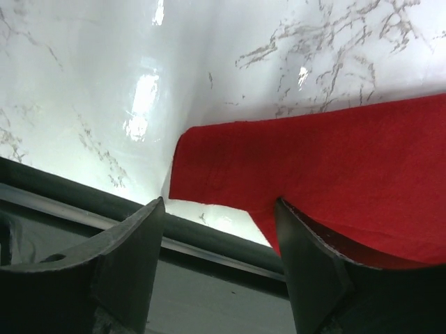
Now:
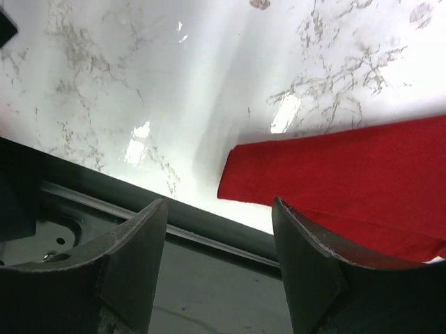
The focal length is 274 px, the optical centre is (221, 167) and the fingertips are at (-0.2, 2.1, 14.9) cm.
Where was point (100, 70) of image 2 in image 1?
out of view
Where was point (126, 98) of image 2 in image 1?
[36, 61]
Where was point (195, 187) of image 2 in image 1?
[145, 183]
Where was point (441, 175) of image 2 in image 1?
out of view
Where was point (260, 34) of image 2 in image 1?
out of view
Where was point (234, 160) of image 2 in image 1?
[187, 149]
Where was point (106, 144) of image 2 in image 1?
[21, 126]
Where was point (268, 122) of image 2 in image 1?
[239, 95]
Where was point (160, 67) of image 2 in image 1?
[79, 13]
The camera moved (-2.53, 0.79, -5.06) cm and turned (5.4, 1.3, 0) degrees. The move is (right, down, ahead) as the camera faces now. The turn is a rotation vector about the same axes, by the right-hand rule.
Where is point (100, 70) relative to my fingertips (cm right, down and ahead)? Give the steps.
In image 1: out of view, so can't triangulate
Estimated depth ≈ 16.9 cm
Right of the camera ≈ -7.6 cm
Down from the camera ≈ -6.1 cm
Offset = (right, down, depth) − fingertips = (-7.6, -6.1, 16.9) − (-0.2, 2.1, 14.9) = (-7.4, -8.2, 2.0) cm
Between the fingers? no
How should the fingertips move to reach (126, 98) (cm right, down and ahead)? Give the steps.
In image 1: (36, 61)
Lens distortion: small
With the camera's turn undone = (36, 61) rotated by (-5.4, -1.3, 0) degrees = (33, 88)
Parallax in x = 33 − 126 = -93 px
Pixels from centre = 33 − 221 = -188 px
Depth = (focal length × move right − pixels from centre × move ahead) ÷ parallax = (274 × (-2.53) − (-188) × (-5.06)) ÷ (-93) = (-693.22 − 951.28) ÷ (-93) = -1644.5 ÷ (-93) = 17.7 cm
Right of the camera = (x − centre x) × depth ÷ focal length = (126 − 221) × 17.7 ÷ 274 = -6.1 cm
Down from the camera = (y − centre y) × depth ÷ focal length = (98 − 167) × 17.7 ÷ 274 = -4.5 cm
Offset = (right, down, depth) − fingertips = (-6.1, -4.5, 17.7) − (-0.2, 2.1, 14.9) = (-5.9, -6.6, 2.8) cm
Between the fingers? no
